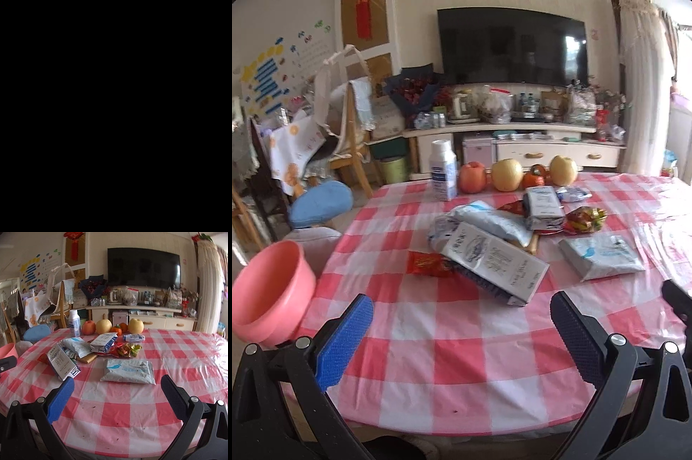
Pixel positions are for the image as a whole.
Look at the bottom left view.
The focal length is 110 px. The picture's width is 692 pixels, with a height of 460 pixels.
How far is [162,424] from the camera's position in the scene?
148 mm

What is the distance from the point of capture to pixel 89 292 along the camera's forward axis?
1418 mm

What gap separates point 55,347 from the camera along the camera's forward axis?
12.03 inches

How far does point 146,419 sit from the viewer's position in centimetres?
16.5

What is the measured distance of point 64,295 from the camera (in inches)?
49.30

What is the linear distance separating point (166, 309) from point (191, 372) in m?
1.385

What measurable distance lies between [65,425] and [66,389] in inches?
5.51

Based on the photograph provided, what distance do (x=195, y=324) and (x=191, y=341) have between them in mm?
1398

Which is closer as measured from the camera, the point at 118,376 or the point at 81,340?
the point at 118,376

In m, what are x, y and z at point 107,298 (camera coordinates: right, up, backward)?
(-0.108, 0.726, -1.546)

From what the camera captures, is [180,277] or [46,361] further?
[180,277]

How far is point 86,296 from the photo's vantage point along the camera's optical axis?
1.509 m

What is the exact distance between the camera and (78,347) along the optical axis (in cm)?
33.6

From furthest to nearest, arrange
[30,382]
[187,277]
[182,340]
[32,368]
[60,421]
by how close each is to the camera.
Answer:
[187,277] > [182,340] > [32,368] > [30,382] > [60,421]

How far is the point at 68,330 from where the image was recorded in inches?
24.86

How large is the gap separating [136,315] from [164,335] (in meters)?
1.037

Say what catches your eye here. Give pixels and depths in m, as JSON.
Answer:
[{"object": "pale blue packet", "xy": [127, 371], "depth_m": 0.276}]

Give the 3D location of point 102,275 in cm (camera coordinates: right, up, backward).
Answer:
(-20.6, 116.6, -147.8)
